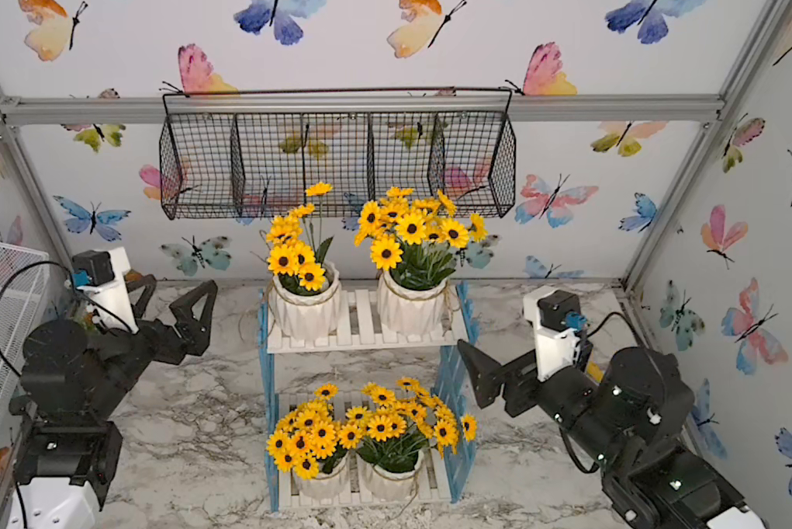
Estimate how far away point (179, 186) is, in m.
1.023
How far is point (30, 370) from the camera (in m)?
0.517
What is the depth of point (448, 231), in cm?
68.1
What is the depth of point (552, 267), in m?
1.255
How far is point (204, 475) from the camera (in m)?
0.960
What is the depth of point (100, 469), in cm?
55.3
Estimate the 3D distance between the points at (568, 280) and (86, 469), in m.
1.073
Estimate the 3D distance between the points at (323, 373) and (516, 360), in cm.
52.4
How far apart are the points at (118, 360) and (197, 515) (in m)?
0.398
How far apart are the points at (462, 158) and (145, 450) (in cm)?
73.6
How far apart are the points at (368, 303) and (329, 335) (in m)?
0.082
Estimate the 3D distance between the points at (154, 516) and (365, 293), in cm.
47.8
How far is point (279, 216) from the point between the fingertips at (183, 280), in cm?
14.1
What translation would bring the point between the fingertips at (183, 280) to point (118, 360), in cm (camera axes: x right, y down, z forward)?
-4.5, 9.3, -9.5
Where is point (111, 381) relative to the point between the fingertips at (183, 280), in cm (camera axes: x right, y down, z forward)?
-4.9, 11.4, -10.3
